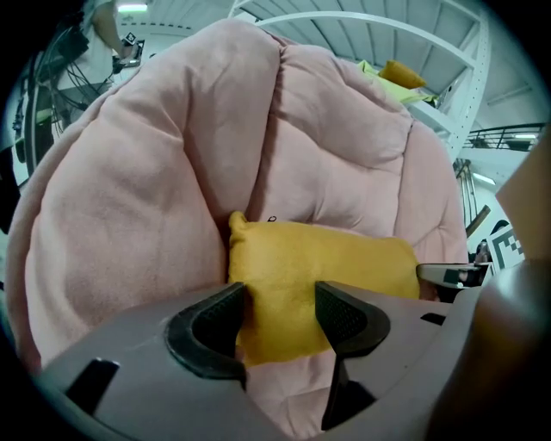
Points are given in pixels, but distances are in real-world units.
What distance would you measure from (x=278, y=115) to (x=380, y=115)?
0.204 m

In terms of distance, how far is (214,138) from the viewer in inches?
4.21

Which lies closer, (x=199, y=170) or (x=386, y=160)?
(x=199, y=170)

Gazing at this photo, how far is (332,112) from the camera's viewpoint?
174 mm

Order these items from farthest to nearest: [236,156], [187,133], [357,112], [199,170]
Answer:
[357,112] → [236,156] → [199,170] → [187,133]

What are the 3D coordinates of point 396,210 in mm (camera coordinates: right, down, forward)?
(281, -23, 250)

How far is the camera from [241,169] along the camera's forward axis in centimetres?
14.6

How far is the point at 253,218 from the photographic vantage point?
19.0 centimetres

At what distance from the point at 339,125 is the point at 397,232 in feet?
0.892

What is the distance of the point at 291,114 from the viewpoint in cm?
17.3

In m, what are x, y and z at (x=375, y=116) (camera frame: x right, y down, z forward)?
(0.186, -0.200, 0.176)

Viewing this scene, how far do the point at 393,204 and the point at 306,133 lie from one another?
0.838 feet

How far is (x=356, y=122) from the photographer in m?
0.183

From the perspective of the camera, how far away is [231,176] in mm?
137

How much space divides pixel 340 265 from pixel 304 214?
0.127 m

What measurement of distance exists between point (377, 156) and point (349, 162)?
0.066m

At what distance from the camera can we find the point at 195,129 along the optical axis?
90 mm

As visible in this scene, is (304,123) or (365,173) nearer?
(304,123)

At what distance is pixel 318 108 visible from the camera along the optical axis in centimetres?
17.0

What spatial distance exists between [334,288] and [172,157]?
137 mm

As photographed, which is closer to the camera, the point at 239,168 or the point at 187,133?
the point at 187,133

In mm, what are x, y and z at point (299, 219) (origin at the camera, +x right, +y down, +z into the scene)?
(33, -1, 212)

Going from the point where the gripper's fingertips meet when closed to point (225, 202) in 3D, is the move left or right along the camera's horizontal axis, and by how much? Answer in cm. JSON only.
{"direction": "left", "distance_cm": 7.1}

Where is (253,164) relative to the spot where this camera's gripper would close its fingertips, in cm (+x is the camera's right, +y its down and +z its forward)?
(-4.2, -12.6, 5.2)

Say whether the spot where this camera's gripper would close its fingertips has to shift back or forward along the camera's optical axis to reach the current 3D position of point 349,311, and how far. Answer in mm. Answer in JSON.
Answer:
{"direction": "back", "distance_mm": 57}

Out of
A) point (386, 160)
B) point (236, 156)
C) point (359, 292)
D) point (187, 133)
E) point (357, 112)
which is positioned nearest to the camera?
point (359, 292)

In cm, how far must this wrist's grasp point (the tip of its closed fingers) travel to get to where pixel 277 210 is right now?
10.9
